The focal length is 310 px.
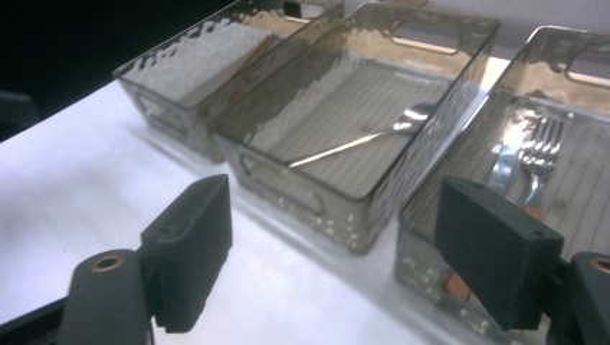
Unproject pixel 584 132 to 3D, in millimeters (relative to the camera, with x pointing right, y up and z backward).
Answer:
(265, 37, -293)

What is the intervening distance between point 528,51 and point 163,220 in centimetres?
34.9

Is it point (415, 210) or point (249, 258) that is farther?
point (249, 258)

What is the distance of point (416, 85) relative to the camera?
0.376 m

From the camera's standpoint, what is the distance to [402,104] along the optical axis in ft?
1.172

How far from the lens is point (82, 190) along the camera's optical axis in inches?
13.60

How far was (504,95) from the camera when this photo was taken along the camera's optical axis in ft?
0.936

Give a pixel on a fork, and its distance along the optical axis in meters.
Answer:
[543,147], 0.290 meters

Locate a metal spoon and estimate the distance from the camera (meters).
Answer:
(360, 143), 0.327 meters

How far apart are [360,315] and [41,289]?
274 mm

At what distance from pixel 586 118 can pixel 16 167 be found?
2.108 feet

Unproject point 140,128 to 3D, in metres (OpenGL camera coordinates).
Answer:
(-0.214, 0.057, -0.406)

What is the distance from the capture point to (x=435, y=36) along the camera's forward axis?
35.8cm

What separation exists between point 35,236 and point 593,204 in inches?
19.87

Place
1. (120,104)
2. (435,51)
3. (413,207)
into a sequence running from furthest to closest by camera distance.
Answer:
(120,104), (435,51), (413,207)

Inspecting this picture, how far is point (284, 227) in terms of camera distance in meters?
0.276

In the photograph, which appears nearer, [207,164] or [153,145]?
[207,164]

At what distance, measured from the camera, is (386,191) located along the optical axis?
214 millimetres

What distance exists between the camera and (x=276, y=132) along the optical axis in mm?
340
